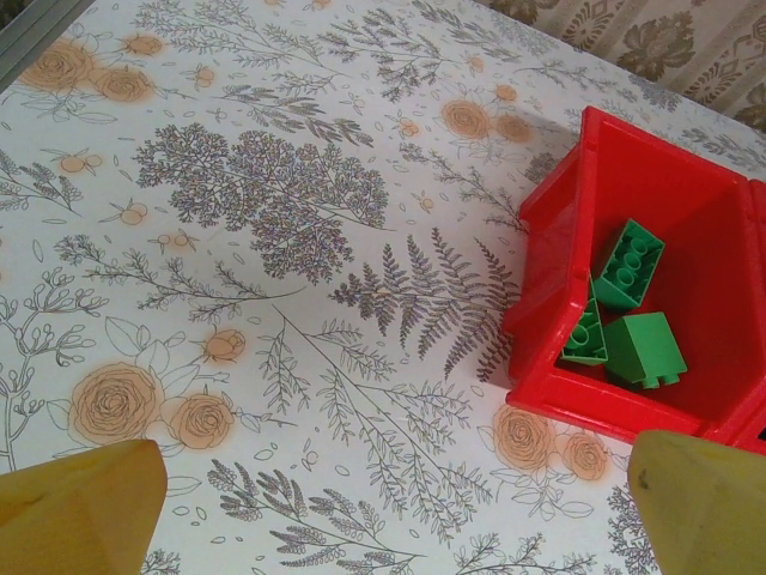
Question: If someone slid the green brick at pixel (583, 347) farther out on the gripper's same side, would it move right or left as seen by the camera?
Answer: Right

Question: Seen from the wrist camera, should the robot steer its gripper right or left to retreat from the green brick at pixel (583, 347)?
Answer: Left

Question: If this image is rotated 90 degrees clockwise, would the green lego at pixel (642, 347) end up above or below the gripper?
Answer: Below

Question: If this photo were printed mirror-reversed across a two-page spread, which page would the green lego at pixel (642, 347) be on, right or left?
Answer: Left

